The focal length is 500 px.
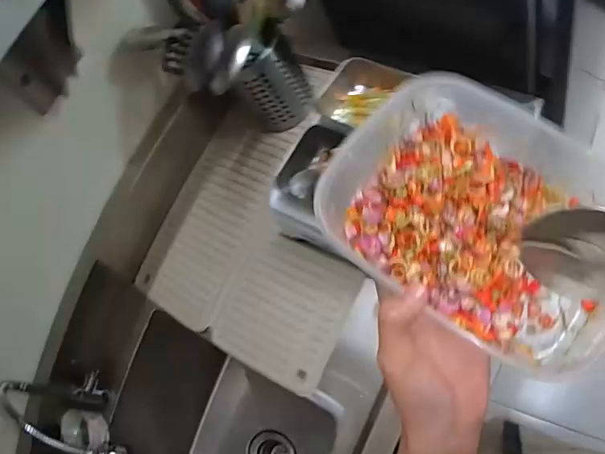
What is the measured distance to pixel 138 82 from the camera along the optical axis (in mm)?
805

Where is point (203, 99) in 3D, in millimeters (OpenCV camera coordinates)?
(-200, -234, 913)

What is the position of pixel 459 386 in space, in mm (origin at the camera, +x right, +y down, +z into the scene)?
(94, 102, 290)

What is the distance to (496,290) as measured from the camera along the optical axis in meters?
0.306

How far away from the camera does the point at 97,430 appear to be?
2.570 feet

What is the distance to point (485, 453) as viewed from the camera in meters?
0.589

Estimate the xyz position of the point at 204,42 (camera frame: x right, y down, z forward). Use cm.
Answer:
(-14.0, -22.8, 60.1)

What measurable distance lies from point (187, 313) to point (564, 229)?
72.1 cm

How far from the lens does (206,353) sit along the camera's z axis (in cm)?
108.0

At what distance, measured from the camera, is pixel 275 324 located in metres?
0.753

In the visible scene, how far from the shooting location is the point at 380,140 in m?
0.338

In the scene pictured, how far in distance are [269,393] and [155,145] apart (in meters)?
0.539

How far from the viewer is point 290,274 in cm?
77.4

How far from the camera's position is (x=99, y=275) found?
0.830 m
